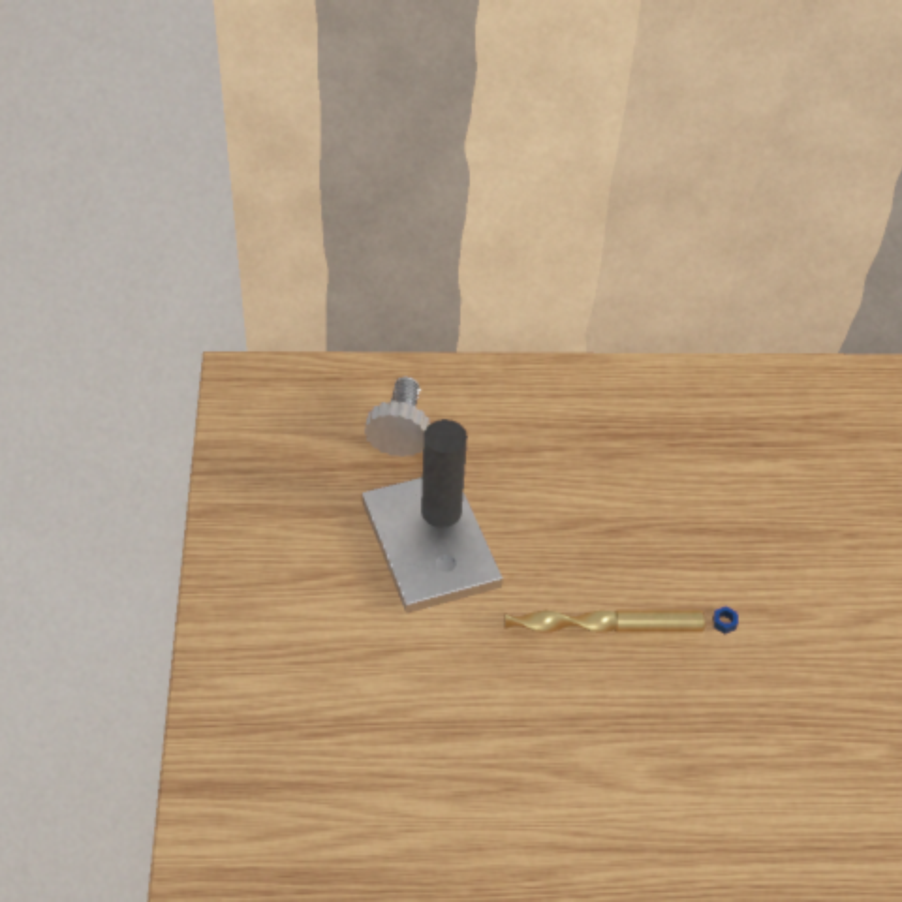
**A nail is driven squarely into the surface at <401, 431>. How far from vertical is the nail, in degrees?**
90

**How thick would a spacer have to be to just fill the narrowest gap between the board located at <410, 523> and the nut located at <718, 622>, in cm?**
11.8

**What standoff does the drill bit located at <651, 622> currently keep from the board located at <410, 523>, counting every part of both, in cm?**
2.2

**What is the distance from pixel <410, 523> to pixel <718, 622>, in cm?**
18.0

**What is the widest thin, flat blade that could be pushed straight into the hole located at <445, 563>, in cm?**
1.1

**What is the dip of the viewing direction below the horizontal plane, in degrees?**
51

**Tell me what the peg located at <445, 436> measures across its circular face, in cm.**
2.4

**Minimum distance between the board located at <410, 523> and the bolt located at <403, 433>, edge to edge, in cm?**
1.9

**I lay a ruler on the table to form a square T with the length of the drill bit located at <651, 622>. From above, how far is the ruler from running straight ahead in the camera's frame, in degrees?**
2

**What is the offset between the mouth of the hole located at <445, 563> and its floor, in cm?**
0.4

